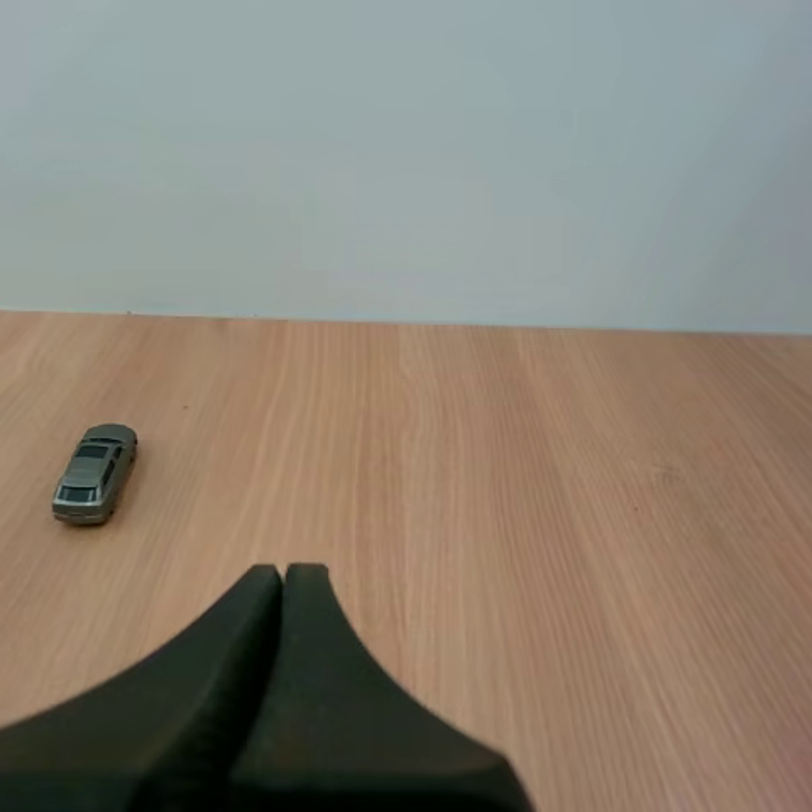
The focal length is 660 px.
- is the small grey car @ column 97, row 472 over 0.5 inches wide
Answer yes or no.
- yes
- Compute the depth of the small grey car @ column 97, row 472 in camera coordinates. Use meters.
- about 0.310 meters
